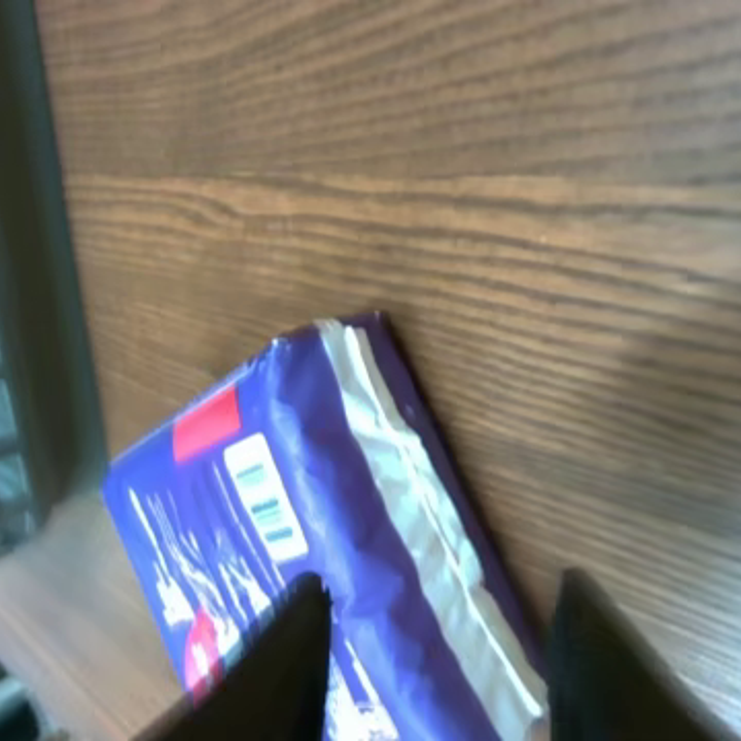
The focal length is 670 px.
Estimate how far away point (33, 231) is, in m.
0.307
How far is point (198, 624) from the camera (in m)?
0.219
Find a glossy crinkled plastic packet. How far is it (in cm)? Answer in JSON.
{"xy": [293, 480], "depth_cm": 16.9}
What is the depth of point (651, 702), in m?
0.061
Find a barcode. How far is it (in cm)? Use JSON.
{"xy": [248, 455], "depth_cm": 17.6}
